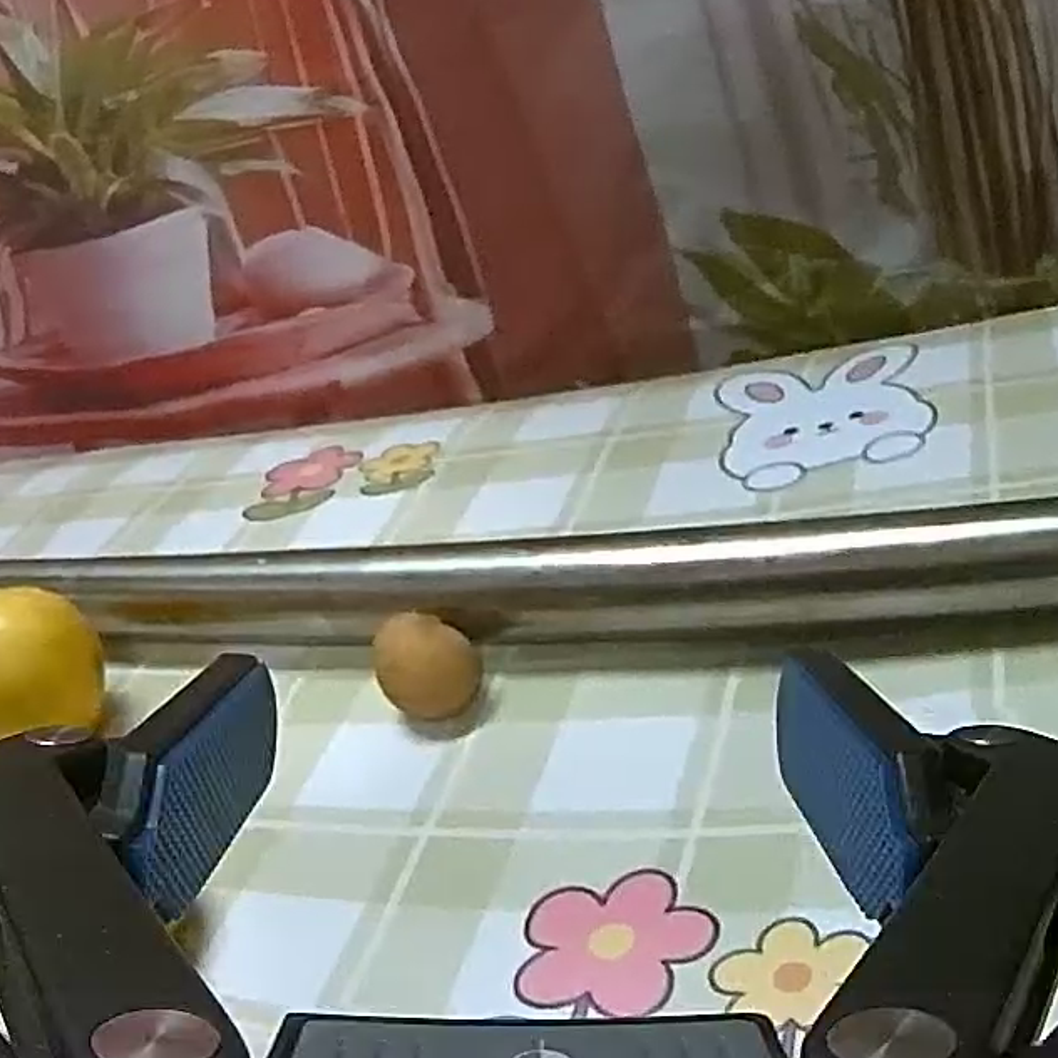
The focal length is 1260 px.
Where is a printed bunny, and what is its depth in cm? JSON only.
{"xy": [794, 424], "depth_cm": 40.9}
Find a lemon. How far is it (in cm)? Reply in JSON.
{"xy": [12, 658], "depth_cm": 33.2}
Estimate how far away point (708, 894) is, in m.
0.241
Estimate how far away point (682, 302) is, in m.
0.677
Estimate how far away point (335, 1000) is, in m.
0.242
